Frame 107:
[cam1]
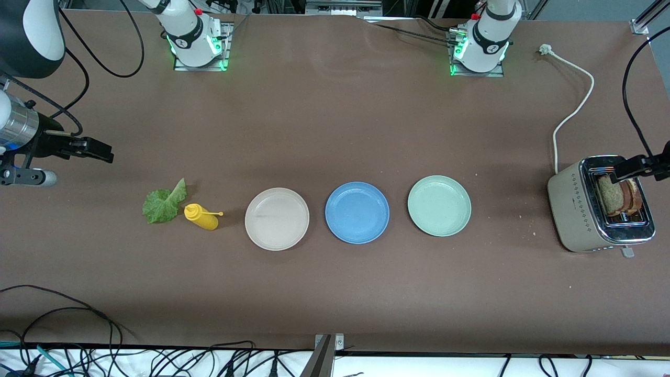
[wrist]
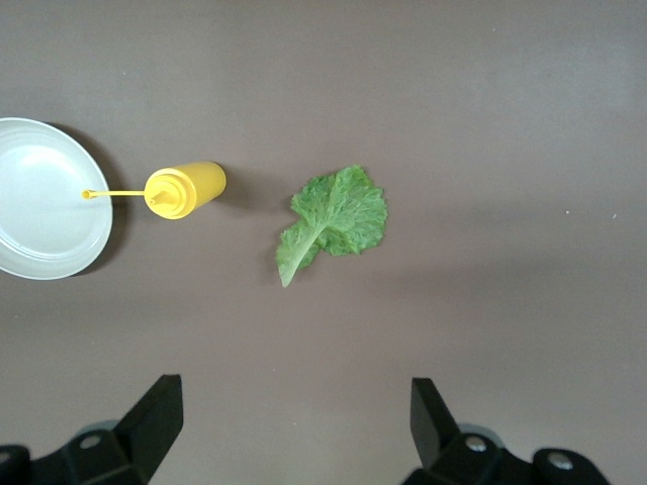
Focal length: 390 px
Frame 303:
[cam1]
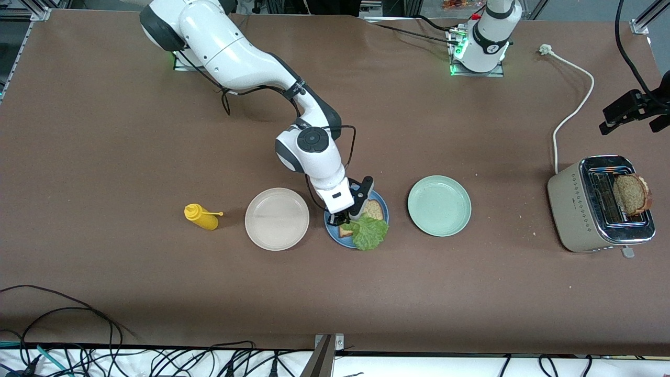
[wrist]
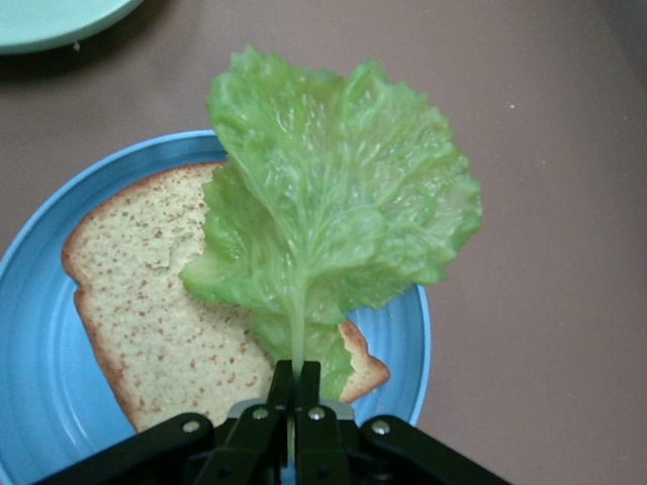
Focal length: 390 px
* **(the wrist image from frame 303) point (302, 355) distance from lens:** 5.9 in
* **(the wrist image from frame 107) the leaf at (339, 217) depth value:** 19.4 in
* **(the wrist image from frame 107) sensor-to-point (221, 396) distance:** 22.8 in
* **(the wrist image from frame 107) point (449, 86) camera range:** 18.7 in
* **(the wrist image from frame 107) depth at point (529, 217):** 20.4 in
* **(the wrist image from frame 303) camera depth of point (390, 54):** 10.1 in
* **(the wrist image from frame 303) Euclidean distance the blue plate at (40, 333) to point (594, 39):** 15.9 in
